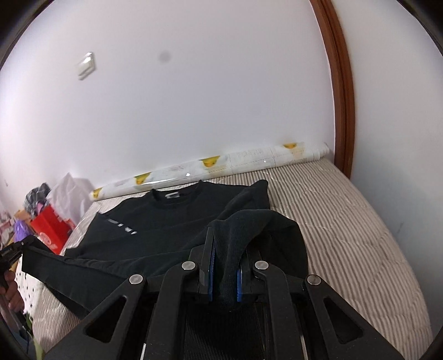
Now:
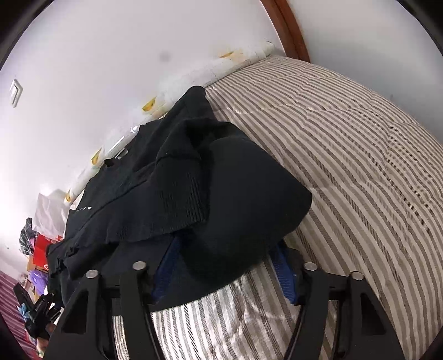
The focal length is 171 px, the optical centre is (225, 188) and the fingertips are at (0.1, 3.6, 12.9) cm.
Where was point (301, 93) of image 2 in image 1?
[336, 219]
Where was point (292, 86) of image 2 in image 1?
[332, 208]
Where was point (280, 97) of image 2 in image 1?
[320, 217]
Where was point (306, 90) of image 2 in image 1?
[340, 216]
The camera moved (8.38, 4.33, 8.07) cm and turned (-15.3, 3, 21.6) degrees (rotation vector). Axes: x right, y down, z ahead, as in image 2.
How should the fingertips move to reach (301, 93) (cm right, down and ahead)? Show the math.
Match in image 1: (336, 219)
Lens distortion: too large to triangulate
Estimated depth ≈ 20.2 cm
Right of the camera ≈ 11.1 cm
Down from the camera ≈ -13.7 cm
From the fingertips = (right, down, depth) − fingertips = (11.1, -13.7, 20.2) − (0.1, 3.6, 12.9) = (11.0, -17.3, 7.3) cm
Between the fingers? no
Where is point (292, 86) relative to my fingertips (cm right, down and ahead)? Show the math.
Match in image 1: (332, 208)
Lens distortion: too large to triangulate
Estimated depth ≈ 22.2 cm
Right of the camera ≈ 10.7 cm
Down from the camera ≈ -16.2 cm
From the fingertips = (right, down, depth) − fingertips = (10.7, -16.2, 22.2) − (0.1, 3.6, 12.9) = (10.6, -19.8, 9.3) cm
Between the fingers? no
